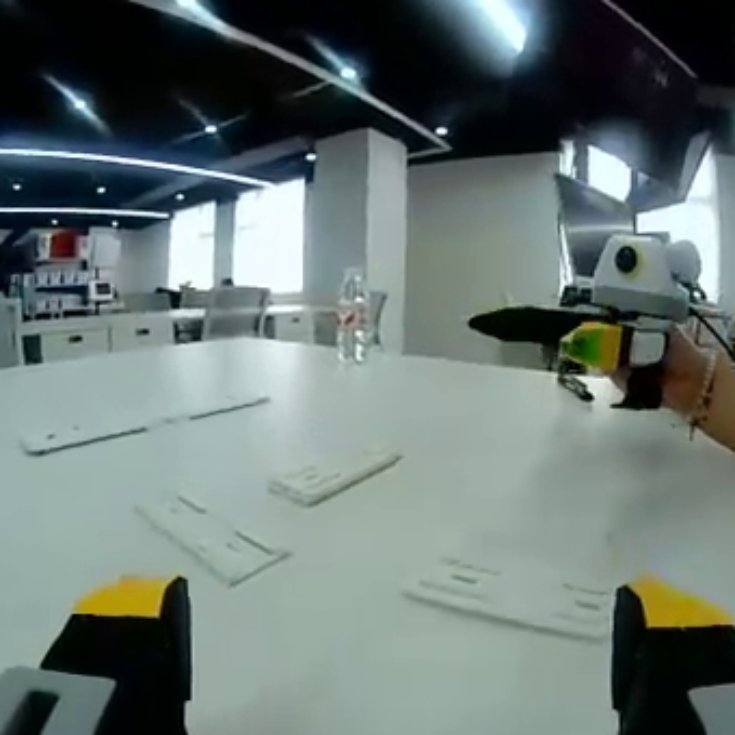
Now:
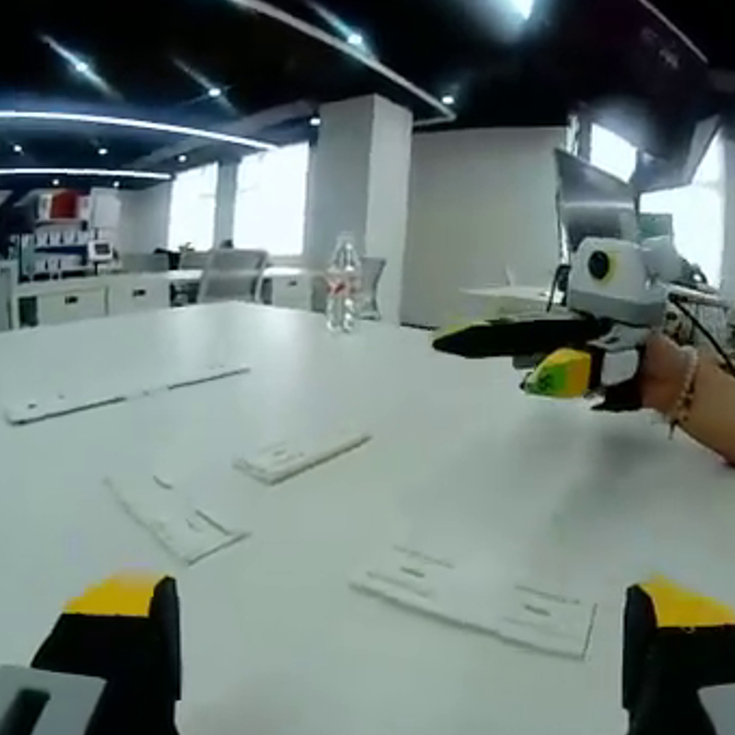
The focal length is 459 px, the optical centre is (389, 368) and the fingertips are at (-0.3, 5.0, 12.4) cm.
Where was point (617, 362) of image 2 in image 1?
[645, 342]
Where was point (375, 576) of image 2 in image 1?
[427, 584]
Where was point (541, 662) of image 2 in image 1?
[600, 653]
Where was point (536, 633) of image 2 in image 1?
[589, 627]
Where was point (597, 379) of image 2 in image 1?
[626, 357]
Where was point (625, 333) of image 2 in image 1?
[651, 323]
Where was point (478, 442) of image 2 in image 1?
[513, 456]
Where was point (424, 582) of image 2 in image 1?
[477, 588]
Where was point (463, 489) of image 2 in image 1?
[503, 500]
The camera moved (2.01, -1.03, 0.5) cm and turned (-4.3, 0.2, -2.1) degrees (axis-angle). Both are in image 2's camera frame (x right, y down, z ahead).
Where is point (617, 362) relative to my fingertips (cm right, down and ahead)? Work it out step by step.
Same point in image 1: (645, 342)
Lens distortion: too large to triangulate
Depth by eye: about 27.5 cm
Right of the camera: about 15.0 cm
Down from the camera: about -0.4 cm
From the fingertips = (right, down, depth) - fingertips = (15.0, -0.4, 27.5) - (-0.3, 5.0, 12.4) = (15.3, -5.4, 15.1) cm
Between the fingers? no
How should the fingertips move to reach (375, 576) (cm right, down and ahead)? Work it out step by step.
Same point in image 1: (427, 584)
Lens distortion: too large to triangulate
Depth by eye: about 19.8 cm
Right of the camera: about -0.7 cm
Down from the camera: about 9.7 cm
From the fingertips = (right, down, depth) - fingertips = (-0.7, 9.7, 19.8) - (-0.3, 5.0, 12.4) = (-0.4, 4.7, 7.4) cm
Between the fingers? no
